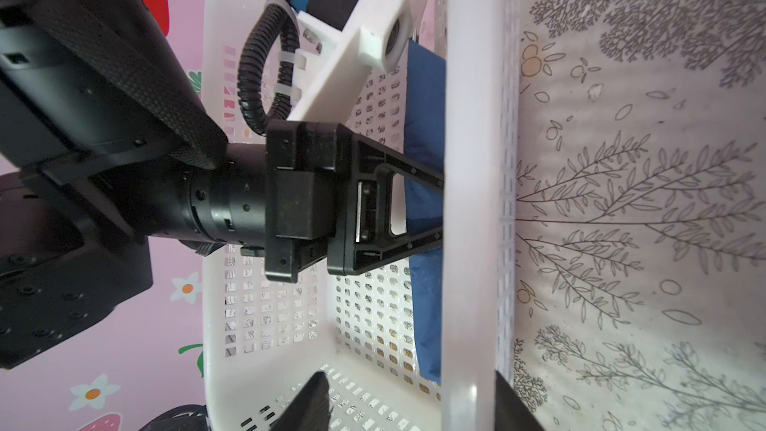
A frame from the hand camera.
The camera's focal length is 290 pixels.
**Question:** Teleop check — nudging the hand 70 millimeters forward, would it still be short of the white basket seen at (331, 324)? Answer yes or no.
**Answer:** Yes

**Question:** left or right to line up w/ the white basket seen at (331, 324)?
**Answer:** Confirmed: left.

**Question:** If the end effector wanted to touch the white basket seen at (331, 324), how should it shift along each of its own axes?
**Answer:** It's 74 millimeters left, 132 millimeters down and 162 millimeters forward.

